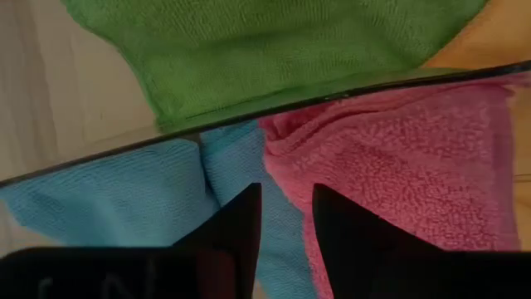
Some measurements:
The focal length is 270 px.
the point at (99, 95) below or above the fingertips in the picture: above
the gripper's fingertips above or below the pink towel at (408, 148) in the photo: below
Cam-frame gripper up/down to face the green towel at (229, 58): up
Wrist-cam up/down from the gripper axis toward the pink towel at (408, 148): up
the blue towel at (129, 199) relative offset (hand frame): 8.9 centimeters to the left; 2.3 centimeters down; 3.8 centimeters forward
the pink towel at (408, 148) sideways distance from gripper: 6.0 centimeters to the right
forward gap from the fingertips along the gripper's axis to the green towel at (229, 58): 5.4 centimeters
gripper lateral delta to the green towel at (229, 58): 3.0 centimeters to the left
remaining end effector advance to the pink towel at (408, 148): 3.0 centimeters
